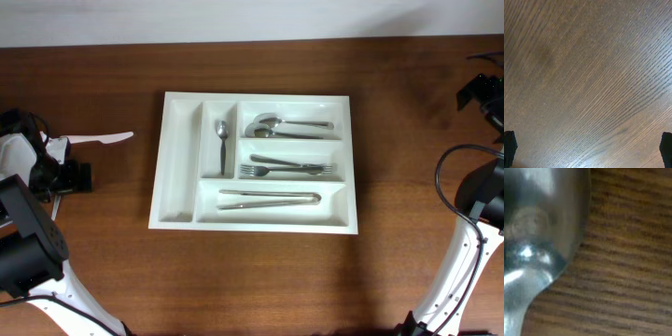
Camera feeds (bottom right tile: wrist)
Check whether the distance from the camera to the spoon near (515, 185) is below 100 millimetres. yep
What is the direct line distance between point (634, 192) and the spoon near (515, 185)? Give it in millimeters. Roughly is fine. 24 millimetres
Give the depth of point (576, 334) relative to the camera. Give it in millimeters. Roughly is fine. 90 millimetres
